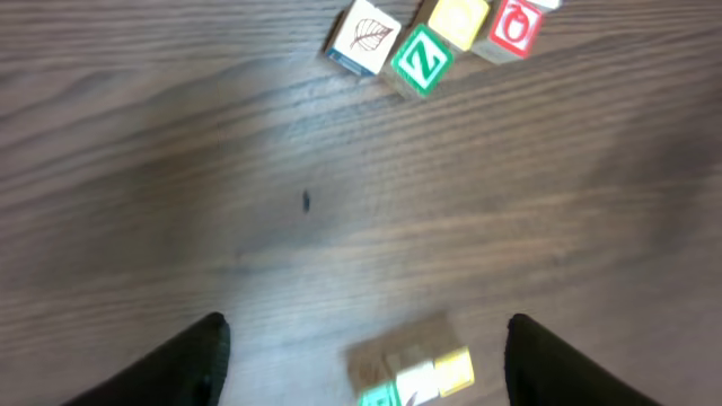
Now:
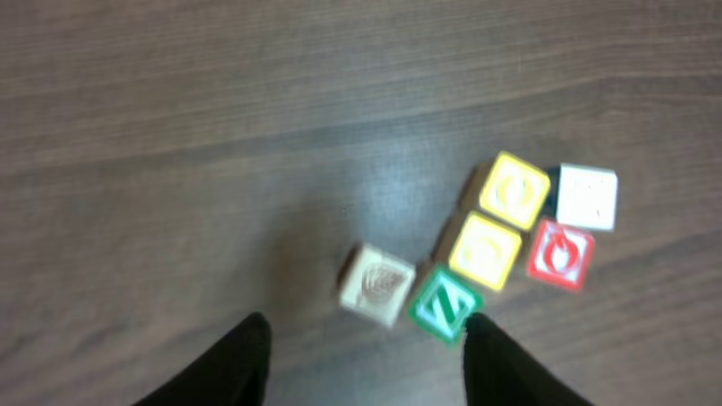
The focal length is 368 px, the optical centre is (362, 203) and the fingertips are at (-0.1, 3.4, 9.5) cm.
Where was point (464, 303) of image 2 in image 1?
[438, 59]
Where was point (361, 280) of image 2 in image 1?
[354, 27]
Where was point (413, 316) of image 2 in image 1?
[395, 66]
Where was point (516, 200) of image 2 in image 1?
out of view
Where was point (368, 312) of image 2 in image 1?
[357, 58]
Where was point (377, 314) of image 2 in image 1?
[365, 60]
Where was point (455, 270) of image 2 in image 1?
[432, 29]
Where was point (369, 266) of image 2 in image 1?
[361, 16]
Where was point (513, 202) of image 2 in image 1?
out of view
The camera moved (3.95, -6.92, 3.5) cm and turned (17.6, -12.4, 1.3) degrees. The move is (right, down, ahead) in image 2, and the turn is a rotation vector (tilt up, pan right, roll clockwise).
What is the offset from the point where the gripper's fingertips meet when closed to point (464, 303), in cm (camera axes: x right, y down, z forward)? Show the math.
In image 1: (438, 59)
Lens distortion: small
With the camera's turn undone = (438, 59) rotated by (-17.6, 12.4, -1.3) degrees = (516, 171)
Parallax in y = 171 - 303 = -132 px
Pixels from centre = 171 - 203 = -32 px
Depth = (focal length * move down - pixels from centre * move ahead) / parallax = (368 * (-6.92) - (-32) * 3.5) / (-132) = (-2546.56 - (-112)) / (-132) = -2434.56 / (-132) = 18.4 cm
Right of the camera = (x - centre x) * depth / focal length = (464 - 362) * 18.4 / 368 = 5.1 cm
Down from the camera = (y - centre y) * depth / focal length = (303 - 203) * 18.4 / 368 = 5.0 cm
Offset = (right, down, depth) - fingertips = (5.1, 5.0, 18.4) - (-0.1, 3.4, 9.5) = (5.2, 1.6, 8.9) cm
Would closing now pinch that exact spot? no
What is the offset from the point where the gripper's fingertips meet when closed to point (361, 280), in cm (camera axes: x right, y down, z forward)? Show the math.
In image 1: (354, 27)
Lens distortion: small
With the camera's turn undone = (354, 27) rotated by (-17.6, 12.4, -1.3) degrees = (430, 149)
Parallax in y = 149 - 280 = -131 px
Pixels from centre = 149 - 203 = -54 px
Depth = (focal length * move down - pixels from centre * move ahead) / parallax = (368 * (-6.92) - (-54) * 3.5) / (-131) = (-2546.56 - (-189)) / (-131) = -2357.56 / (-131) = 18.0 cm
Right of the camera = (x - centre x) * depth / focal length = (361 - 362) * 18.0 / 368 = 0.0 cm
Down from the camera = (y - centre y) * depth / focal length = (280 - 203) * 18.0 / 368 = 3.8 cm
Offset = (right, down, depth) - fingertips = (0.0, 3.8, 18.0) - (-0.1, 3.4, 9.5) = (0.1, 0.4, 8.5) cm
Would closing now pinch that exact spot? no
